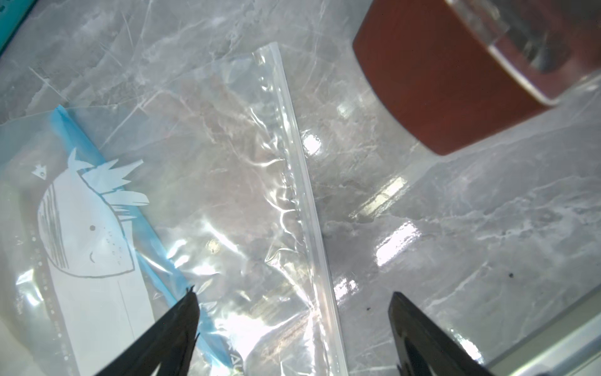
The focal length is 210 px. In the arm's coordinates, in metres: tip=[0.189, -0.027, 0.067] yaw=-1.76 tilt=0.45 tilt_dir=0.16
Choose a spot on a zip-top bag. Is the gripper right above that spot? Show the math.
Zip-top bag: pixel (244, 181)
Spot straight below the gripper: (308, 255)
Gap right in the image ≈ -0.049 m
Gap up in the image ≈ 0.049 m
Image right, in the arm's axes = (cos(yaw), sin(yaw)) = (cos(-1.76), sin(-1.76)) = (-0.188, -0.982)
Image up, in the arm's axes = (-sin(yaw), cos(yaw)) = (0.982, -0.188)
Move = gap right × image right + gap up × image up = -0.049 × (-0.188, -0.982) + 0.049 × (0.982, -0.188) = (0.057, 0.039) m
New position = tip + move = (0.189, -0.027) + (0.057, 0.039) = (0.246, 0.012) m
Length of the move = √(0.057² + 0.039²) = 0.069 m
Lined up (within 0.02 m)? 0.069 ≥ 0.02, so no
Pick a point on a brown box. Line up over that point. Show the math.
Brown box: pixel (438, 81)
Spot straight below the gripper: (308, 255)
Gap right in the image ≈ 0.063 m
Gap up in the image ≈ 0.095 m
Image right, in the arm's axes = (cos(yaw), sin(yaw)) = (cos(-1.76), sin(-1.76)) = (-0.188, -0.982)
Image up, in the arm's axes = (-sin(yaw), cos(yaw)) = (0.982, -0.188)
Move = gap right × image right + gap up × image up = 0.063 × (-0.188, -0.982) + 0.095 × (0.982, -0.188) = (0.081, -0.080) m
New position = tip + move = (0.189, -0.027) + (0.081, -0.080) = (0.270, -0.107) m
Length of the move = √(0.081² + (-0.080)²) = 0.114 m
Already lined up (within 0.02 m)? 0.114 ≥ 0.02, so no
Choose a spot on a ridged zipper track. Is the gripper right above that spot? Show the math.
Ridged zipper track: pixel (305, 181)
Spot straight below the gripper: (308, 255)
Gap right in the image ≈ -0.002 m
Gap up in the image ≈ 0.049 m
Image right, in the arm's axes = (cos(yaw), sin(yaw)) = (cos(-1.76), sin(-1.76)) = (-0.188, -0.982)
Image up, in the arm's axes = (-sin(yaw), cos(yaw)) = (0.982, -0.188)
Move = gap right × image right + gap up × image up = -0.002 × (-0.188, -0.982) + 0.049 × (0.982, -0.188) = (0.048, -0.007) m
New position = tip + move = (0.189, -0.027) + (0.048, -0.007) = (0.237, -0.034) m
Length of the move = √(0.048² + (-0.007)²) = 0.049 m
Lined up (within 0.02 m)? 0.049 ≥ 0.02, so no
